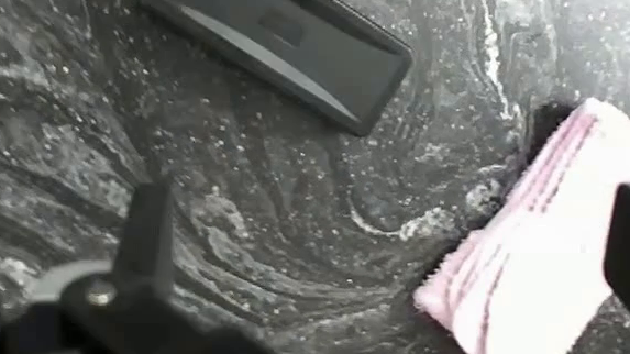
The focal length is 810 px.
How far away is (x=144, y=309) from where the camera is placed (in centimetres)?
11.0

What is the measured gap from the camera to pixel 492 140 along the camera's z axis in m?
0.423

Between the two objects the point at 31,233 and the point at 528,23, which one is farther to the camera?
the point at 528,23

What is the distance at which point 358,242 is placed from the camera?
1.351 ft

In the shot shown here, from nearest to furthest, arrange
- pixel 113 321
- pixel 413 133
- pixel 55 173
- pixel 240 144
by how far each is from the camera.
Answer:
pixel 113 321, pixel 55 173, pixel 240 144, pixel 413 133

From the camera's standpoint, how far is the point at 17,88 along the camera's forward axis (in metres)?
0.351

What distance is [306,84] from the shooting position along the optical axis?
0.390 meters

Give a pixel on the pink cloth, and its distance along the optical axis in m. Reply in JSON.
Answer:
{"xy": [516, 265], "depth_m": 0.411}

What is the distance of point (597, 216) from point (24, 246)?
0.279 m

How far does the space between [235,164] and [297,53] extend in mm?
61

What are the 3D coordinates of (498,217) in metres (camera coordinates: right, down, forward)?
(0.091, 0.020, 0.420)

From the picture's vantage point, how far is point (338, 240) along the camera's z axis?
16.08 inches

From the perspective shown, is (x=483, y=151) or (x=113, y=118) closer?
(x=113, y=118)

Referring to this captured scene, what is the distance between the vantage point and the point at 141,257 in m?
0.125

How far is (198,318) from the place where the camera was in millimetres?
395

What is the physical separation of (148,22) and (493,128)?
183 mm

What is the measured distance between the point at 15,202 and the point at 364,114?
0.171 meters

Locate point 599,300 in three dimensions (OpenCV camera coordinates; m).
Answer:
(0.143, 0.062, 0.431)
